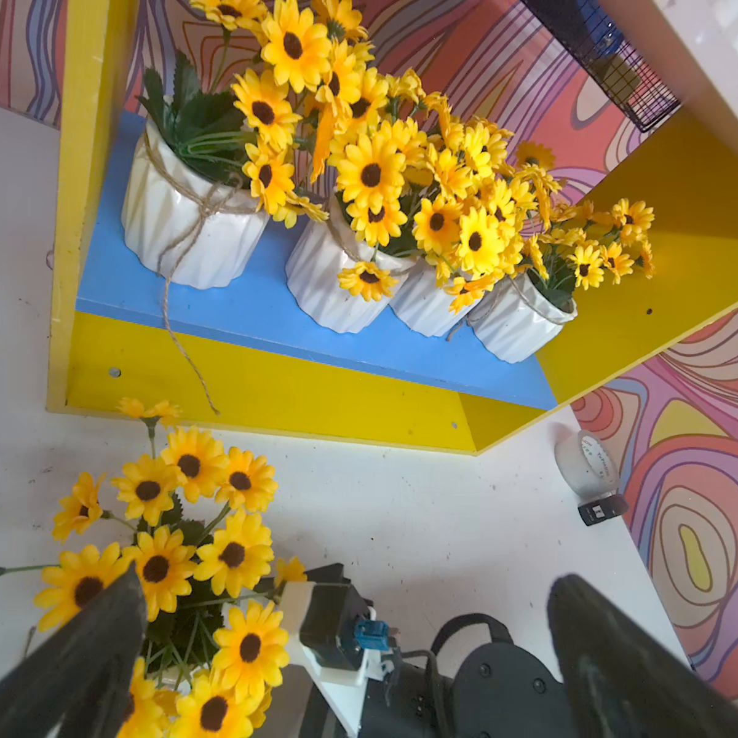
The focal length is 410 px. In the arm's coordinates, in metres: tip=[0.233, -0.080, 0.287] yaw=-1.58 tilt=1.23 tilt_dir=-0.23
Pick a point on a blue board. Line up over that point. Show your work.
Blue board: pixel (249, 313)
Where the gripper would land: (173, 665)
Offset right in the image ≈ -0.002 m
Offset up in the image ≈ 0.202 m
Image right, in the arm's axes = (cos(yaw), sin(yaw)) = (cos(-1.58), sin(-1.58)) = (-0.009, -1.000)
Image up, in the arm's axes = (-sin(yaw), cos(yaw)) = (1.000, -0.009)
Move = offset right · image right + offset up · image up = -0.002 · (-0.009, -1.000) + 0.202 · (1.000, -0.009) = (0.202, 0.000) m
Target = tip + move = (0.233, -0.080) + (0.202, 0.000) = (0.435, -0.080) m
Length of the move = √(0.202² + 0.000²) = 0.202 m
Lined up to begin with (within 0.02 m)? 0.202 ≥ 0.02, so no
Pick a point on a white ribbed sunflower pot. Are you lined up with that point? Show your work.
White ribbed sunflower pot: pixel (159, 213)
Where the gripper would land: (173, 665)
Offset right in the image ≈ -0.078 m
Offset up in the image ≈ 0.200 m
Image right, in the arm's axes = (cos(yaw), sin(yaw)) = (cos(-1.58), sin(-1.58)) = (-0.009, -1.000)
Image up, in the arm's axes = (-sin(yaw), cos(yaw)) = (1.000, -0.009)
Move = offset right · image right + offset up · image up = -0.078 · (-0.009, -1.000) + 0.200 · (1.000, -0.009) = (0.201, 0.076) m
Target = tip + move = (0.233, -0.080) + (0.201, 0.076) = (0.434, -0.004) m
Length of the move = √(0.201² + 0.076²) = 0.215 m
Lined up (within 0.02 m)? 0.215 ≥ 0.02, so no
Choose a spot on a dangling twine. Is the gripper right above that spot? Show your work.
Dangling twine: pixel (213, 206)
Where the gripper would land: (173, 665)
Offset right in the image ≈ -0.052 m (measured parallel to the ground, though from here the point appears right of the landing spot)
Offset up in the image ≈ 0.200 m
Image right, in the arm's axes = (cos(yaw), sin(yaw)) = (cos(-1.58), sin(-1.58)) = (-0.009, -1.000)
Image up, in the arm's axes = (-sin(yaw), cos(yaw)) = (1.000, -0.009)
Move = offset right · image right + offset up · image up = -0.052 · (-0.009, -1.000) + 0.200 · (1.000, -0.009) = (0.200, 0.050) m
Target = tip + move = (0.233, -0.080) + (0.200, 0.050) = (0.433, -0.030) m
Length of the move = √(0.200² + 0.050²) = 0.206 m
Lined up (within 0.02 m)? 0.206 ≥ 0.02, so no
